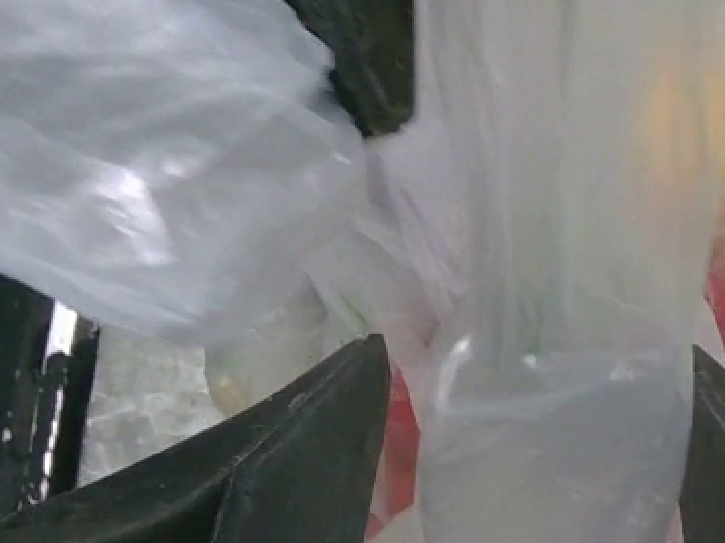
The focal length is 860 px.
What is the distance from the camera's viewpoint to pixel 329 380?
12.5 centimetres

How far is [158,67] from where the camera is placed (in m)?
0.078

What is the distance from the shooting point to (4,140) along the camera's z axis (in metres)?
0.074

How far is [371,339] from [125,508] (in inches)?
3.01

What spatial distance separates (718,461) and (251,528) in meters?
0.053

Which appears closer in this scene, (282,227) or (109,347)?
(282,227)

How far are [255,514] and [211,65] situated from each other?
0.146 ft

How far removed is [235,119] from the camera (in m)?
0.081

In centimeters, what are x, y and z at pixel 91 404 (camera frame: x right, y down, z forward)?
(-10.1, 5.1, 36.0)

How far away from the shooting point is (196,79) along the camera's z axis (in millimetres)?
79

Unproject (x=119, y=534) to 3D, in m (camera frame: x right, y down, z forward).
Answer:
(-0.019, 0.021, 0.073)

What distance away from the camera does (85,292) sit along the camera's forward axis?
0.076 metres

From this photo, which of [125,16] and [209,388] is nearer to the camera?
[125,16]

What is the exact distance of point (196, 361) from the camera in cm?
35.7

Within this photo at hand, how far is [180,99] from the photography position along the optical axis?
79 mm

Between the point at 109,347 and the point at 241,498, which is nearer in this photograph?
the point at 241,498

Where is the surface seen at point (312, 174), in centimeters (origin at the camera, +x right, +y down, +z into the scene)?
(-0.4, -0.9, 8.6)

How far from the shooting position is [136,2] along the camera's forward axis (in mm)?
79
